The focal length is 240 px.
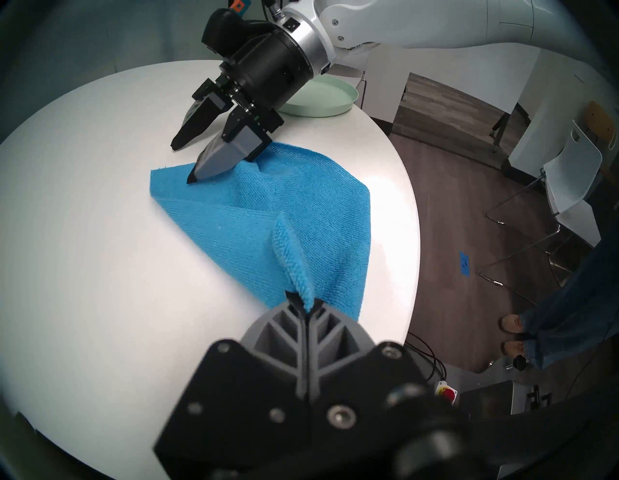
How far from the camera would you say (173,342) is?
0.149m

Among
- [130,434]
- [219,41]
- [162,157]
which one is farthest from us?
[162,157]

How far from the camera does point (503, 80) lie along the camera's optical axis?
1705mm

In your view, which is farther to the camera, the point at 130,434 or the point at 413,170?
the point at 413,170

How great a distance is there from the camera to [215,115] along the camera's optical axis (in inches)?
11.12

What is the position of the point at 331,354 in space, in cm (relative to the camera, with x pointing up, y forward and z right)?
(-4.4, 8.6, 0.9)

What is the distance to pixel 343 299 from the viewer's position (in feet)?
0.527

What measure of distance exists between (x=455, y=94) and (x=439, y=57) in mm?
1851

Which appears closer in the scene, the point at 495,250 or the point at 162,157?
the point at 162,157

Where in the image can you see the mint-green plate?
(335, 100)

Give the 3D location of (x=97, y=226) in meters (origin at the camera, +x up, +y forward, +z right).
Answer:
(0.012, 0.200, -0.205)

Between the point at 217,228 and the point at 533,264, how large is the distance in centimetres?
178.3

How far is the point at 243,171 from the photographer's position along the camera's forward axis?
0.769 ft

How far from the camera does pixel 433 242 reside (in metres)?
1.240

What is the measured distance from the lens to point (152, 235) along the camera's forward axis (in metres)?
0.201

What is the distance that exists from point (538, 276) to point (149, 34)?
2.262 m

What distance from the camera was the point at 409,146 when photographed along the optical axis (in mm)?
1869

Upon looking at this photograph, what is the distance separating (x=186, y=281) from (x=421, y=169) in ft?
6.056
